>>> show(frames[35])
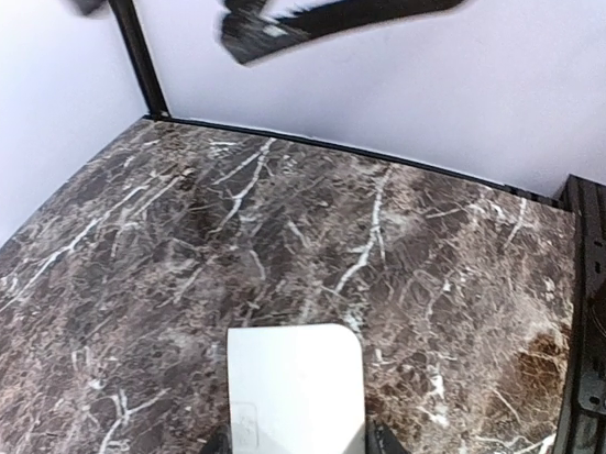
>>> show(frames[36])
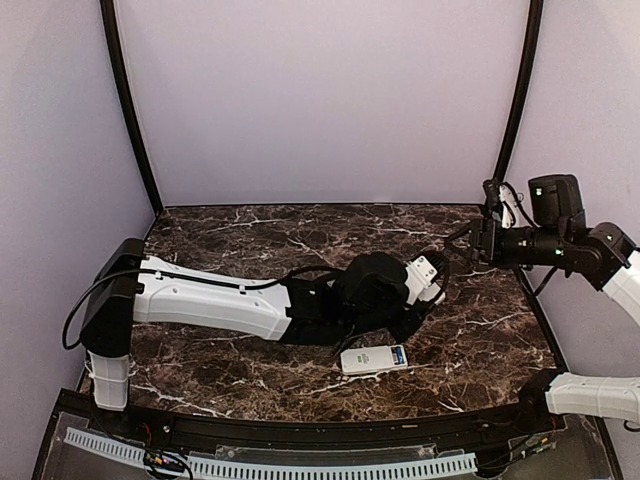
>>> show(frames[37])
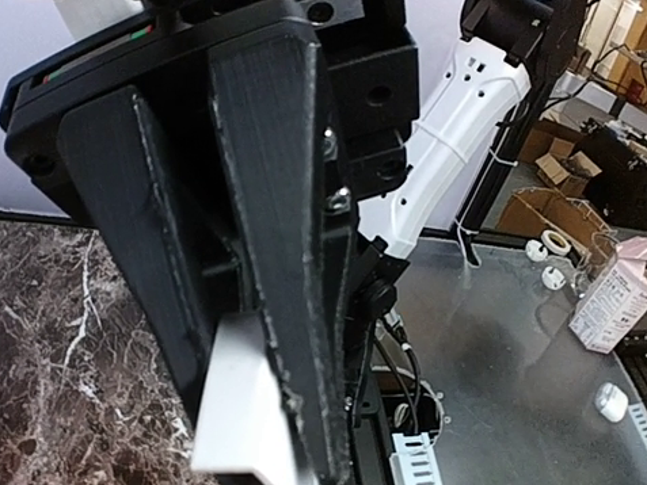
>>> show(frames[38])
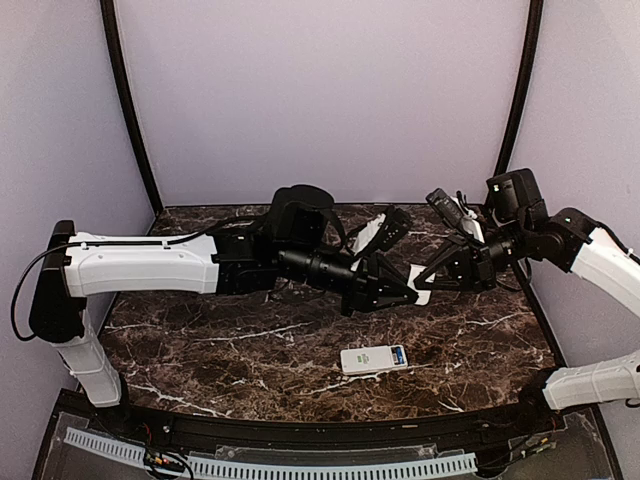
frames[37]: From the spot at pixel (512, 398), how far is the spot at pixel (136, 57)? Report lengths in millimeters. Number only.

527

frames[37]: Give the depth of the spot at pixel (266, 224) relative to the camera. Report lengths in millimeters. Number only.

73

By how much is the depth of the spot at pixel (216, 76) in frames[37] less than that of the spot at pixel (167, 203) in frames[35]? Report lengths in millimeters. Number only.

378

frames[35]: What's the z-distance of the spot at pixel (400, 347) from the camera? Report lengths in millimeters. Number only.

293

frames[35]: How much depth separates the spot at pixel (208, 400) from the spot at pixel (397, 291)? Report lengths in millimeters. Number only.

54

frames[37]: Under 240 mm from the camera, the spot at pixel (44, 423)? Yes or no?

no

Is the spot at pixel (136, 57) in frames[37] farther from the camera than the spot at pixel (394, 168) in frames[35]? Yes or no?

no

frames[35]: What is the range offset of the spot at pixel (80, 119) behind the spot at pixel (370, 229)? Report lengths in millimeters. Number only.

172

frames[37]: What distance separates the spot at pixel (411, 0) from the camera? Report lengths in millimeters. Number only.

502

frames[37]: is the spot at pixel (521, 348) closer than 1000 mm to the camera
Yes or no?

yes

